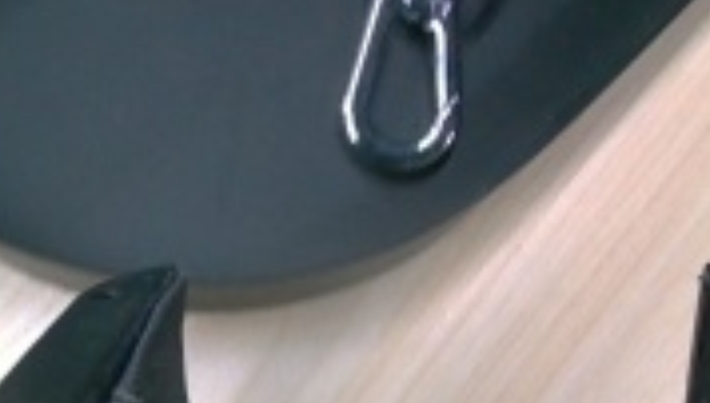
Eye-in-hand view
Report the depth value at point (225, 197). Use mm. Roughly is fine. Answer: ~166 millimeters.
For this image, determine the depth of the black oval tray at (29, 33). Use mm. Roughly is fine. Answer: ~170 millimeters.
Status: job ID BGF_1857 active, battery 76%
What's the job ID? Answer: BGF_1857
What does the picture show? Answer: A shiny metal clip lies on a dark, rounded flat surface above light wood, with black gripper fingers at the edges.
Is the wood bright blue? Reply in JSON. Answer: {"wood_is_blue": false, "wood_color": "light beige"}
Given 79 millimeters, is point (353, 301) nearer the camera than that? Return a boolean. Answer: False
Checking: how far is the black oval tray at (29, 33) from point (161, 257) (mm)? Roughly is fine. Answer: ~51 millimeters.
